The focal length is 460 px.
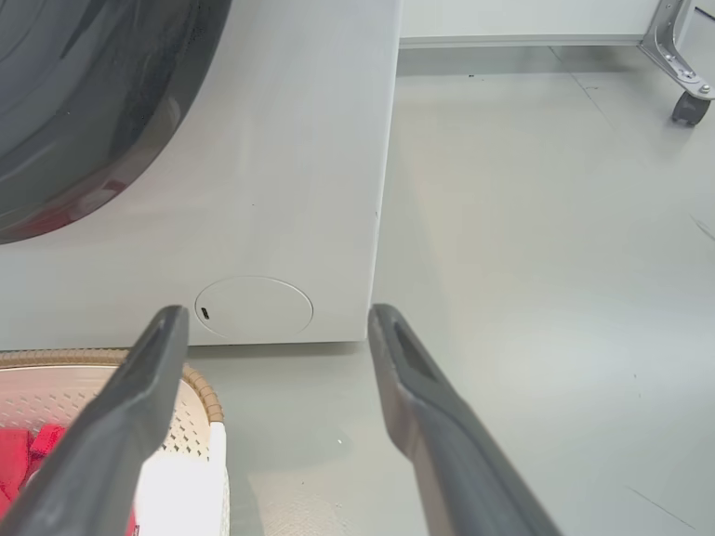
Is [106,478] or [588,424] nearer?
[106,478]

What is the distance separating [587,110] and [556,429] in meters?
0.634

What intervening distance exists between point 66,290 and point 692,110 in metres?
0.937

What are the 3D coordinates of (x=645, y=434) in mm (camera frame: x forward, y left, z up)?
(447, -264, -154)

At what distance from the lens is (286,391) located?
0.461m

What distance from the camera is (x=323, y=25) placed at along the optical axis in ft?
0.866

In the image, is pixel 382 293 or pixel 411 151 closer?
pixel 382 293

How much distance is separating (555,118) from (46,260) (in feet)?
2.648

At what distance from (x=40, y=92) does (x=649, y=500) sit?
0.539m

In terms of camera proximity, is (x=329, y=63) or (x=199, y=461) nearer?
(x=329, y=63)

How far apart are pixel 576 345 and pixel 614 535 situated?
0.628ft

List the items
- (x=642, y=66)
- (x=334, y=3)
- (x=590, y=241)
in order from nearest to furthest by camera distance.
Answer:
(x=334, y=3) < (x=590, y=241) < (x=642, y=66)

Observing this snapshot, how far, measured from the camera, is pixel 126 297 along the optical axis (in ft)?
1.289

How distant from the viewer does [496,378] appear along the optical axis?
19.06 inches

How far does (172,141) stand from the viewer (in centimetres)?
29.5

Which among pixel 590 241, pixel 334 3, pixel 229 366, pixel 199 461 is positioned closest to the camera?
pixel 334 3

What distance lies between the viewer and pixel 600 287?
576 mm

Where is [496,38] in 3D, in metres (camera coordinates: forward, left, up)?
(0.877, -0.238, 0.398)

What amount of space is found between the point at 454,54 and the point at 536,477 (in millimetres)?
888

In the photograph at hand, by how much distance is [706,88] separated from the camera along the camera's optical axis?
802mm

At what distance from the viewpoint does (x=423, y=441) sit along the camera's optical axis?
79 mm

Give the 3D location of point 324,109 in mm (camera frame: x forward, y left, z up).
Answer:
(297, 22, 98)

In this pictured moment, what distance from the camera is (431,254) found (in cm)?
60.7
